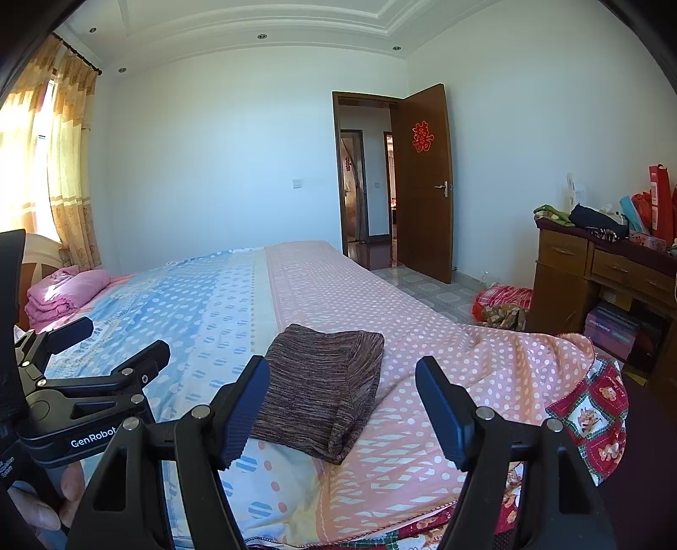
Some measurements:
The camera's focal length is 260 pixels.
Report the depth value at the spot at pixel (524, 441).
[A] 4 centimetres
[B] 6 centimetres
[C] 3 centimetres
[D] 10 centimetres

B

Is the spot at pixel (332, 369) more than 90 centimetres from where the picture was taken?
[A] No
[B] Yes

A

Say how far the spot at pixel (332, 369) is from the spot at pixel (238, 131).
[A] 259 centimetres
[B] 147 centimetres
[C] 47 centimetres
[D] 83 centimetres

A

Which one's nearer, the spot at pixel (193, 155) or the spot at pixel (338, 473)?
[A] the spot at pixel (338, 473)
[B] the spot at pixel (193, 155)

A

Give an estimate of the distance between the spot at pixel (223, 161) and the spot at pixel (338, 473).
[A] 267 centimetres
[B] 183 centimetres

A

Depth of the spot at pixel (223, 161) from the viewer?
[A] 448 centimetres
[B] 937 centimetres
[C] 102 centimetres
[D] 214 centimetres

D

